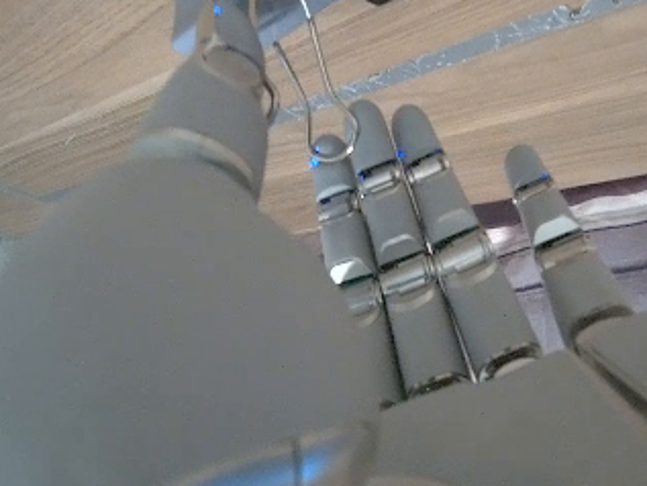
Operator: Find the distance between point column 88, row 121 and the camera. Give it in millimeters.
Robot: The camera is 458 mm from point column 88, row 121.
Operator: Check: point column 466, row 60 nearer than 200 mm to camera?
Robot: No
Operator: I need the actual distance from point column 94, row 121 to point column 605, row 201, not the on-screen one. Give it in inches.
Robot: approx 20.7 in
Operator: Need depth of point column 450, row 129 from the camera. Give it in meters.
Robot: 0.406 m or so.
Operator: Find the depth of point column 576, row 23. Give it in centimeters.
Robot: Looks like 27.8 cm.
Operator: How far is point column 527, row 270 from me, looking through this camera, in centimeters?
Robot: Roughly 52.3 cm.
